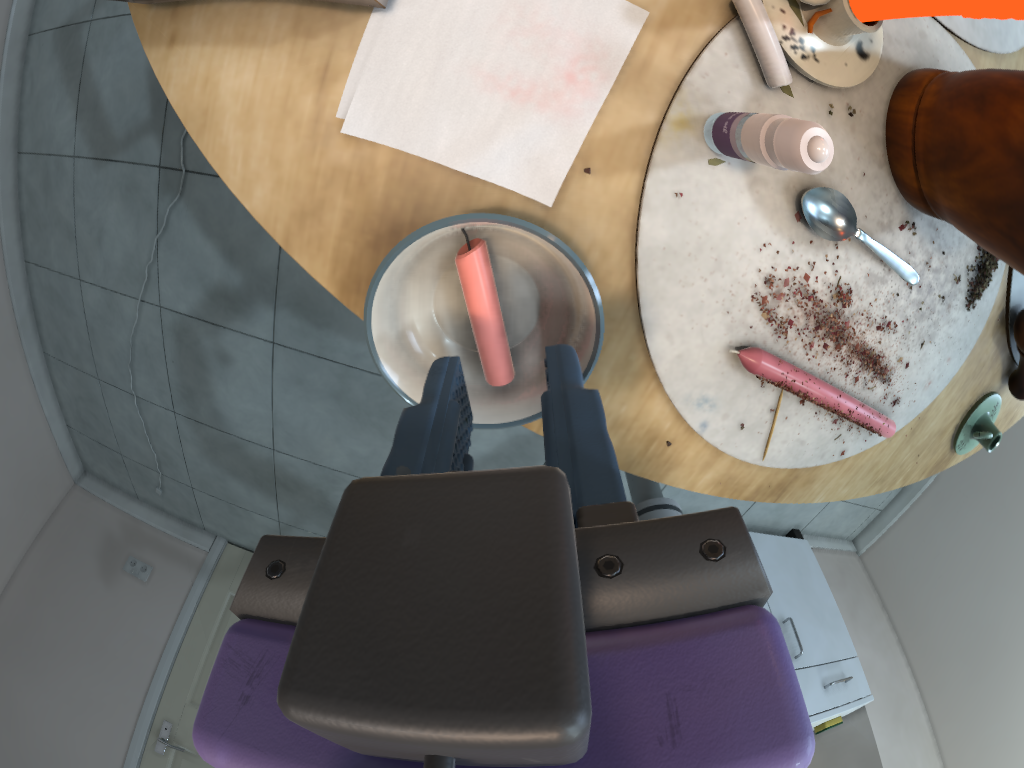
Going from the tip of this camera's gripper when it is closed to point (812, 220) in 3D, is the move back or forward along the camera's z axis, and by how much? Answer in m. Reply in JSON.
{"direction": "forward", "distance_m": 0.026}

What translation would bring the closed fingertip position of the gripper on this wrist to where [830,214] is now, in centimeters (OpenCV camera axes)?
(17.8, -9.4, 2.5)

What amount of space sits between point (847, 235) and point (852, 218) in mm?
10

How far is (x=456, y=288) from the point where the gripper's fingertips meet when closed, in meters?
0.080

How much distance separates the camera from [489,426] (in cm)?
22.2

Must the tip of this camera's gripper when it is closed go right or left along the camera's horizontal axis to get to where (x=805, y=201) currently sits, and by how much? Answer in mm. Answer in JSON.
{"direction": "right", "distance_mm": 156}

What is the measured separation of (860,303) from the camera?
0.214 m

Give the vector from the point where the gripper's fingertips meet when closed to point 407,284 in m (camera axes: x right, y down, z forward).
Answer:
(-0.050, -0.049, 0.048)

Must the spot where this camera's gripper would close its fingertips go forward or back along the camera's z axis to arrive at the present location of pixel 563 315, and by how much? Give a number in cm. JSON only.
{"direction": "forward", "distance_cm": 5.8}

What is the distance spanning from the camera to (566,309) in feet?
0.701

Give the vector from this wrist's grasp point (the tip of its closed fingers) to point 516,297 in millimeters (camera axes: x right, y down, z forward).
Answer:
(4, -44, 60)

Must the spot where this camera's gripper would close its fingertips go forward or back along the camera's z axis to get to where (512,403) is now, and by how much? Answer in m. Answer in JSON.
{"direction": "forward", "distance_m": 0.069}

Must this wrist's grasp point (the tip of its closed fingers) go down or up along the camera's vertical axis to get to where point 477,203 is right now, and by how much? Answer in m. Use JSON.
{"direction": "up", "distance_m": 0.087}

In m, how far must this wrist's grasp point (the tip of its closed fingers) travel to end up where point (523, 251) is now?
0.076

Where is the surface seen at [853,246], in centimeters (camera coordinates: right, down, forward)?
(20.3, -8.2, 19.4)

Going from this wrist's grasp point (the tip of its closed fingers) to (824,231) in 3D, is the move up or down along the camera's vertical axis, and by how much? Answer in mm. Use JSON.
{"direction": "up", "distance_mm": 84}

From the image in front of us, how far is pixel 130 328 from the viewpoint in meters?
1.051

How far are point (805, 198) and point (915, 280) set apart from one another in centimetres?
12.3

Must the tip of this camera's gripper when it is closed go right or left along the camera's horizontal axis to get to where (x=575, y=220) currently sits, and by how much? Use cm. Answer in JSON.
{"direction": "right", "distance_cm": 3.3}
